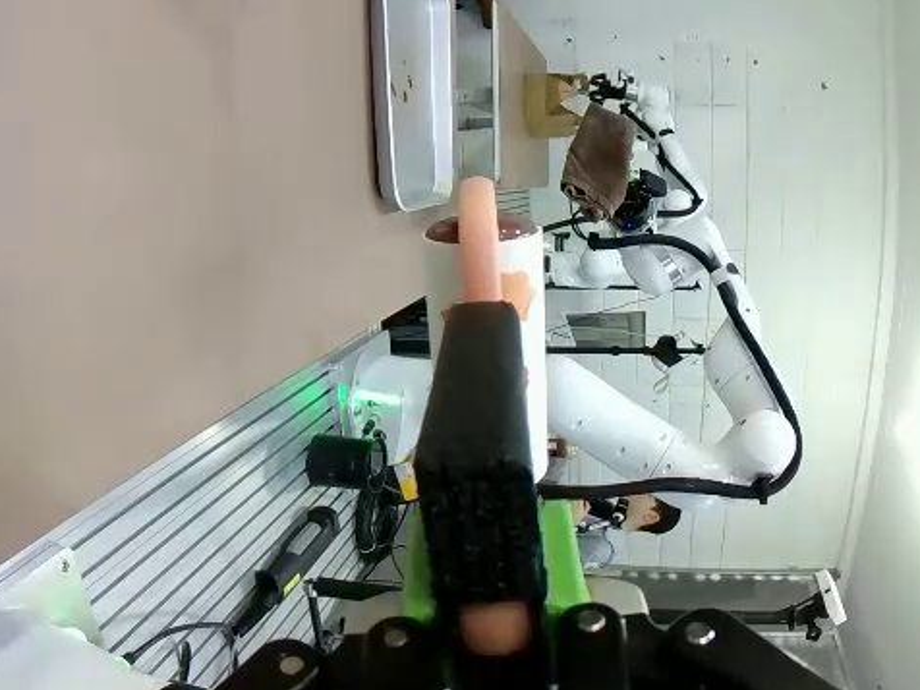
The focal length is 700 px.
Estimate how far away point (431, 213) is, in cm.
108.2
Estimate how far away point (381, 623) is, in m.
0.107
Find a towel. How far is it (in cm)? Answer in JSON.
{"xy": [592, 178], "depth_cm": 97.0}
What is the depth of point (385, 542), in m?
1.271
